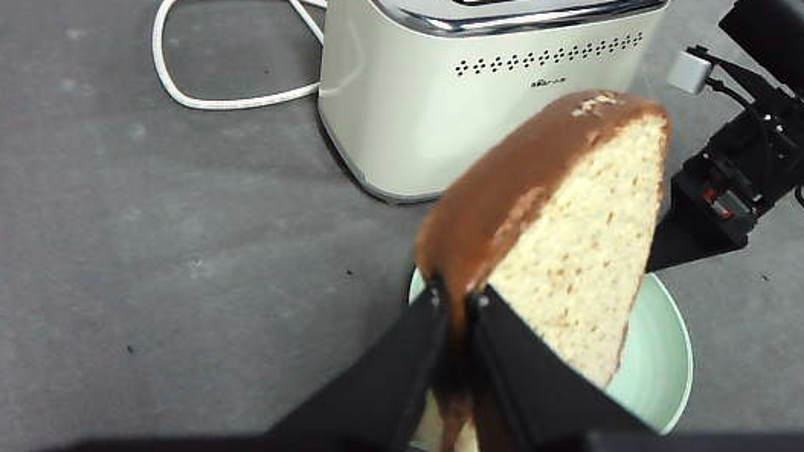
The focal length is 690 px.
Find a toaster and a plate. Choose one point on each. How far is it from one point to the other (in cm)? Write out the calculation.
Toaster: at (441, 54), depth ≈ 44.0 cm
Plate: at (652, 380), depth ≈ 46.6 cm
Gap across the image ≈ 25.7 cm
Depth gap = 46.6 - 44.0 = 2.6 cm
Distance = sqrt(gap across the image^2 + depth gap^2) = sqrt(25.7^2 + 2.6^2) = 25.8 cm
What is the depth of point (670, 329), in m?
0.485
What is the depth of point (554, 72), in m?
0.501
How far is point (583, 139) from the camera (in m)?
0.142
